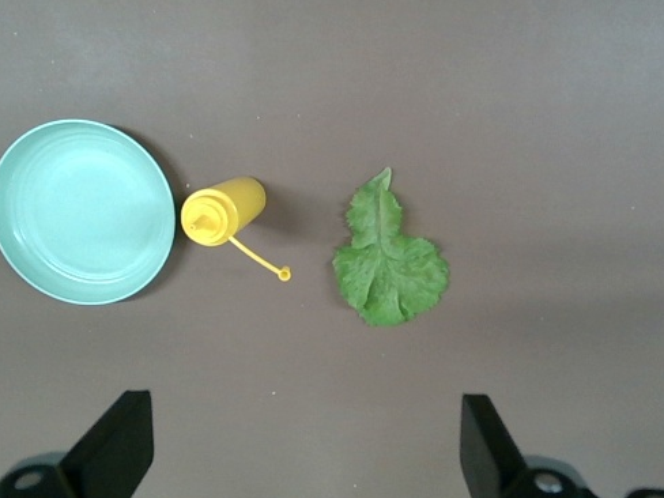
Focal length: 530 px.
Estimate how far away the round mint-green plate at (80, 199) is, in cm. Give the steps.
True size: about 19.7 cm
Opposite edges: (82, 120), (82, 304)
Size in pixels = 304 - 120 = 184 px
Depth = focal length * true size / size in pixels = 530 * 19.7 / 184 = 56.7 cm
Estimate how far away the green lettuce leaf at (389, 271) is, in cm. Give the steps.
True size: about 14.1 cm
Opposite edges: (349, 205), (415, 314)
Size in pixels = sqrt((415 - 349)^2 + (314 - 205)^2) = 127 px
Depth = focal length * true size / size in pixels = 530 * 14.1 / 127 = 58.8 cm
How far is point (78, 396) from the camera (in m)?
0.612
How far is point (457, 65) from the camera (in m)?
0.537
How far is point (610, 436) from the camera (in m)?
0.600
